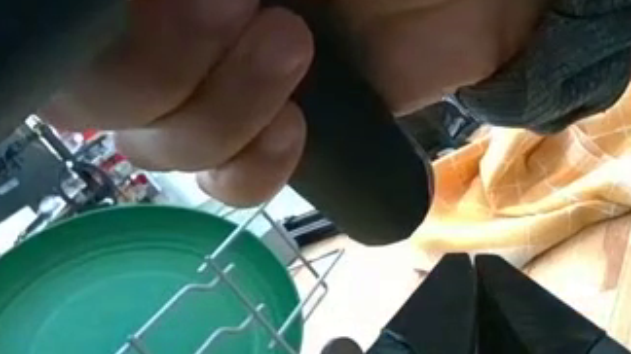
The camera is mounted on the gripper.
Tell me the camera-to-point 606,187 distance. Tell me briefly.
It's about 46.9cm away.
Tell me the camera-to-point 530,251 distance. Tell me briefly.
It's about 49.3cm away.
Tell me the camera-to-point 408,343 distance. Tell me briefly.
It's about 7.1cm away.
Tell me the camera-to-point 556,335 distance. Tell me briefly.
It's about 7.0cm away.
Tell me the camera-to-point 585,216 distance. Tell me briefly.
It's about 47.7cm away.
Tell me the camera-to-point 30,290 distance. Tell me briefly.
It's about 53.4cm away.
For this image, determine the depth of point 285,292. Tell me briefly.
53.4cm, roughly.
